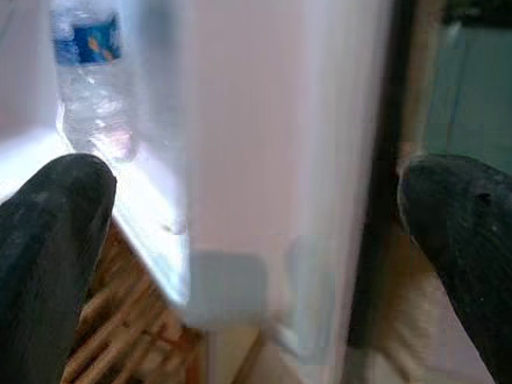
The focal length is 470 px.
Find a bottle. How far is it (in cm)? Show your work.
Pixel: (96, 80)
Edges: (55, 48), (121, 43)
Size in the image = sqrt((121 - 55)^2 + (48 - 43)^2) = 66 px
True size ≈ 5.1 cm
Distance from the camera = focal length * true size / size in the image = 470 * 5.1 / 66 = 36.3 cm
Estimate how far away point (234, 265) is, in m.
0.205
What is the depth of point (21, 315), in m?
0.061
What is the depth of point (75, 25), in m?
0.358
